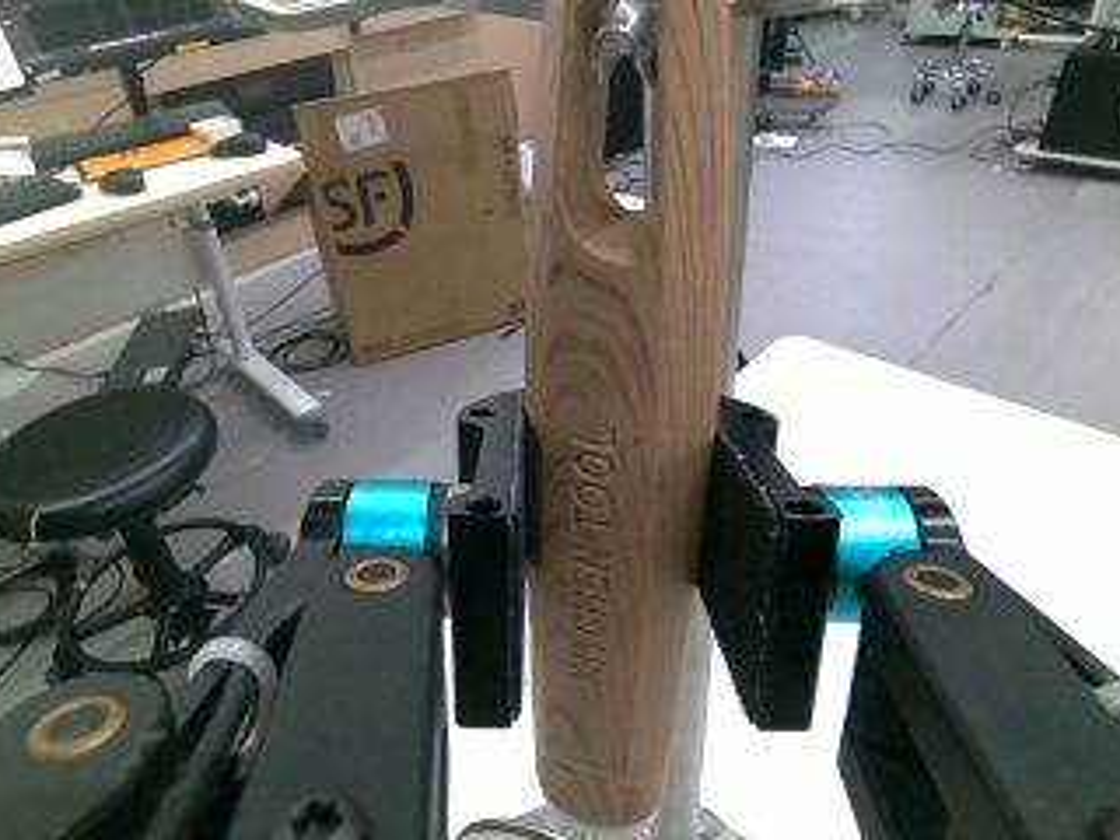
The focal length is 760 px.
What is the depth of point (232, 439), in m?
1.793
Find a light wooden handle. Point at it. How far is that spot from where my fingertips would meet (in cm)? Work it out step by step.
Where the fingertips would meet: pixel (600, 469), depth: about 11.4 cm
Light wooden handle: pixel (624, 306), depth: about 8.5 cm
Forward = object depth - fingertip depth = 8.5 - 11.4 = -2.9 cm
Right of the fingertips: about 0.0 cm
Down from the fingertips: about -2.0 cm
Total distance = sqrt(forward^2 + right^2 + down^2) = sqrt((-2.9)^2 + 0.0^2 + (-2.0)^2) = 3.5 cm
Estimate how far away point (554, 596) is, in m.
0.099
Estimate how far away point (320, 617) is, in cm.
6.5
